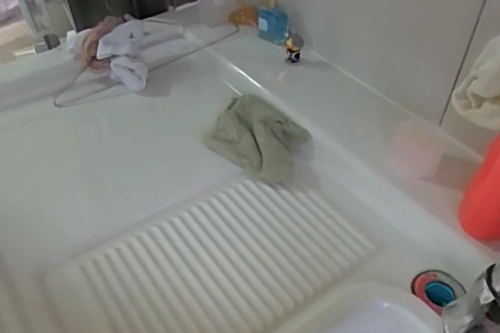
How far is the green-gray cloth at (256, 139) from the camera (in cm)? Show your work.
Edges: (216, 117), (293, 168)
Real span ≈ 14.5 cm
Apparent span = √((293 − 216)² + (168 − 117)²) = 92 px
Focal length ≈ 450 px
Distance = focal length × real span ÷ apparent span = 450 × 14.5 ÷ 92 = 70.9 cm
